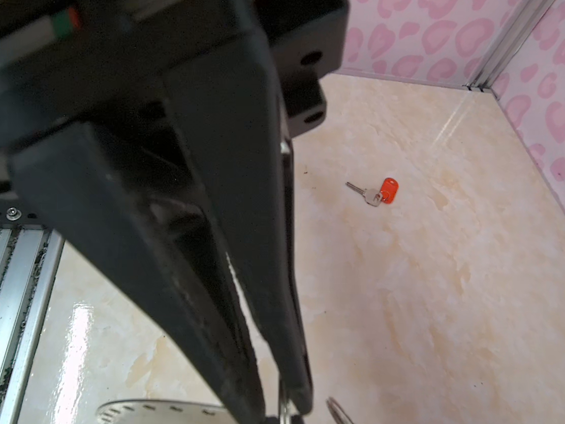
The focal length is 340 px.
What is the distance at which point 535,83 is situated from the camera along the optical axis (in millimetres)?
652

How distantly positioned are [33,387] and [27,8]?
1.062ft

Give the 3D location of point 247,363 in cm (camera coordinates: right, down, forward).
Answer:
(-1.0, 4.0, 9.4)

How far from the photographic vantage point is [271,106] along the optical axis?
0.068 m

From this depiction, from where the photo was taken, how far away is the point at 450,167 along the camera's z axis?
21.91 inches

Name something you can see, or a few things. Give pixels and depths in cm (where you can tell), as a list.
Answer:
- red-tagged key (377,192): 49.1 cm
- keyring (166,422)

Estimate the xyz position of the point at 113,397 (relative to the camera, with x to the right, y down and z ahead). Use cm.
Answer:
(-14.9, 15.4, 29.0)

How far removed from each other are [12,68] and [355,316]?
0.362m

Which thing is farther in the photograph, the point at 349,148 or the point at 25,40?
the point at 349,148

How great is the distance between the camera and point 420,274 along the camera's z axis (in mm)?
426

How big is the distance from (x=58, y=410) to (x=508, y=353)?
46.6 centimetres

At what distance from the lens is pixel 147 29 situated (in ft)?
0.222

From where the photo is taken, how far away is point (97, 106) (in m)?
0.068

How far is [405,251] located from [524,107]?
1.467ft

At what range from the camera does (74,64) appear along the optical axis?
68mm

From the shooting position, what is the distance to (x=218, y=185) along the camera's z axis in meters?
0.071

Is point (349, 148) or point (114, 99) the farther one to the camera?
point (349, 148)
